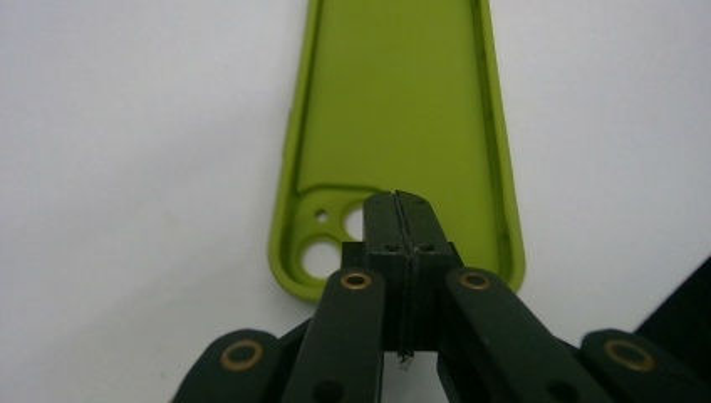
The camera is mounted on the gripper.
Estimate the real-world distance between the spot at (108,76) and the spot at (176,103). (Unit: mm) Tell me briefly.
=> approx 35 mm
Determine the additional camera distance of the spot at (176,103) over the spot at (59,376). (Unit: mm) Answer in a sentence.
=> My estimate is 41 mm.
How far is the spot at (576,217) located from the spot at (280,239) in mm? Tell me briefly.
=> Approximately 106 mm.
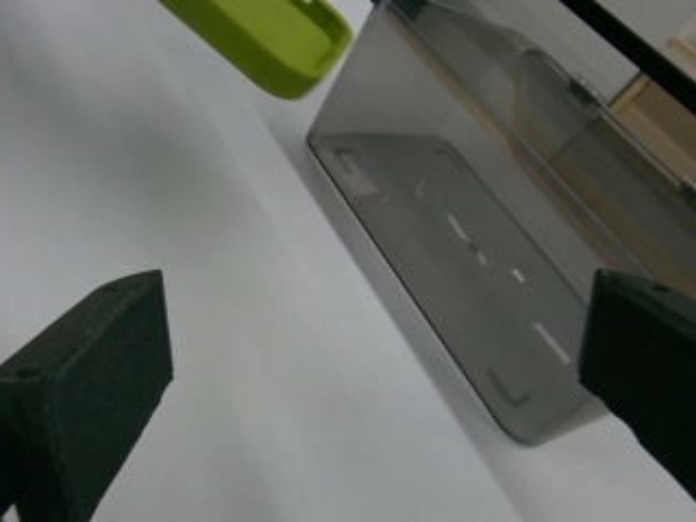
Estimate the real-world distance between the spot at (114,44) and the spot at (594,199). (Unit: mm) Tell me briefly.
=> approx 326 mm
Determine the additional camera distance of the spot at (427,207) over the spot at (666,444). (Unit: mm) Answer in a sentence.
=> My estimate is 157 mm.
How far is the spot at (457,203) located from the spot at (427,207) in mm? Tell me briefly.
=> Approximately 18 mm.
